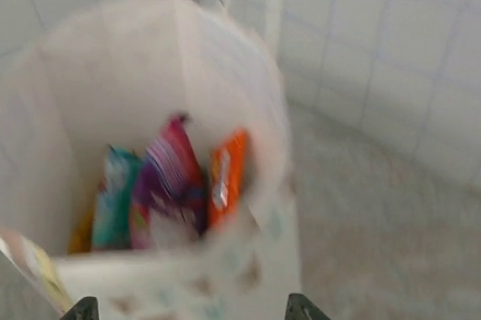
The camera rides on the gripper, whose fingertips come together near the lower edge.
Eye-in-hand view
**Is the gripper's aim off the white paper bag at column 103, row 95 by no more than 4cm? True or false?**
False

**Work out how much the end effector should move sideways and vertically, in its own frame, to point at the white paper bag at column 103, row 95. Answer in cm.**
left 6.9; down 3.0

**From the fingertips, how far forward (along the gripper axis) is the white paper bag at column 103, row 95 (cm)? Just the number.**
25.9

